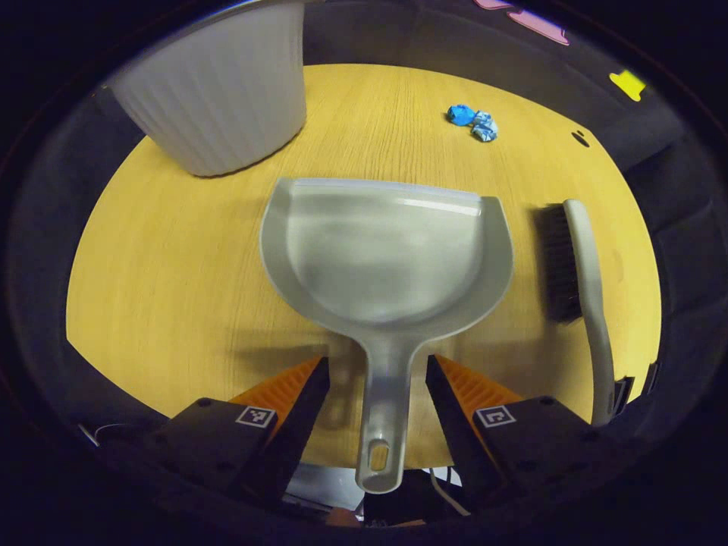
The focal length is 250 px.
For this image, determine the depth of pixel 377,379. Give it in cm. About 12.8 cm from the camera.
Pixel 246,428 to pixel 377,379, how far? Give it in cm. I get 8.3 cm.
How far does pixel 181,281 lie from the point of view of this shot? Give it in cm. 20.6 cm, roughly.
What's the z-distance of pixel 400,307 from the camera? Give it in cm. Looks like 19.4 cm.
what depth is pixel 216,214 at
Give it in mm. Its depth is about 224 mm.
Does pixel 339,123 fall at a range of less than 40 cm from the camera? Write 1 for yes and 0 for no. 1
